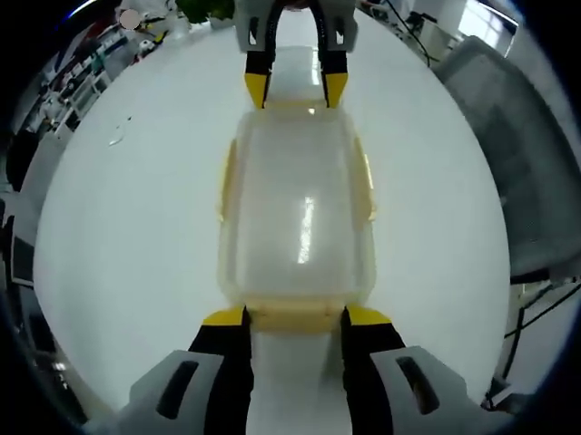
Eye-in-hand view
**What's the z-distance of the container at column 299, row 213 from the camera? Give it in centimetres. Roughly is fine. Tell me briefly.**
The distance between the lens and the container at column 299, row 213 is 14 centimetres.

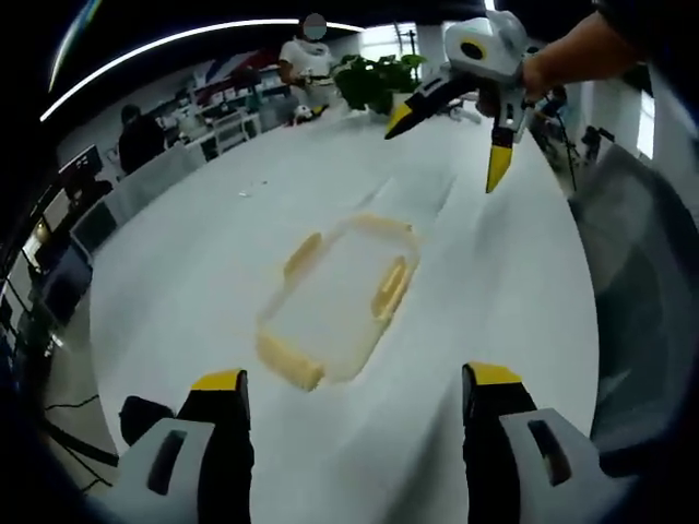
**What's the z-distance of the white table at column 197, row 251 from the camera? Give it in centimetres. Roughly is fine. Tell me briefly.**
The distance between the lens and the white table at column 197, row 251 is 31 centimetres.

